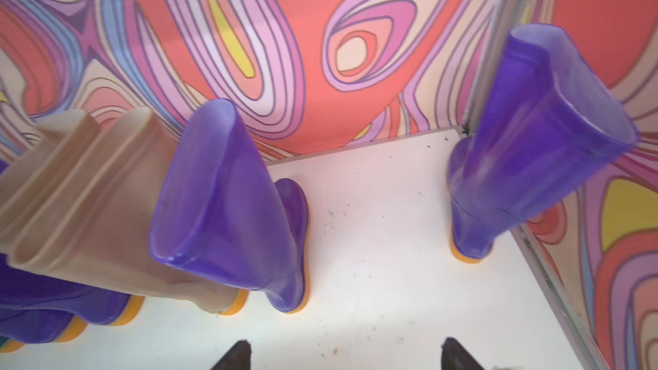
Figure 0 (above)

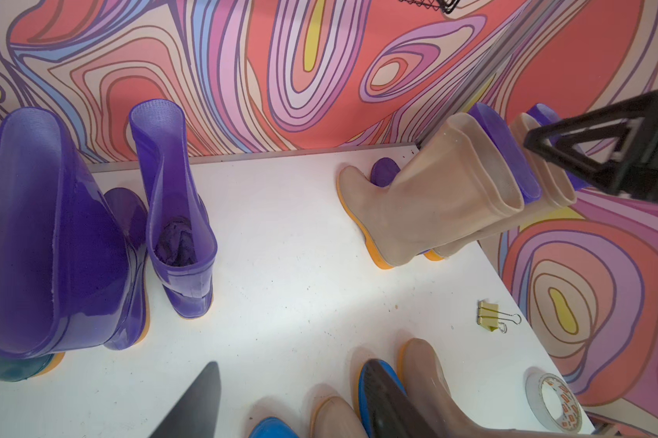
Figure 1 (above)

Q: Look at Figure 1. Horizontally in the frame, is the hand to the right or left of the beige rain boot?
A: left
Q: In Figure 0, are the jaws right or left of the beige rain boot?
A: right
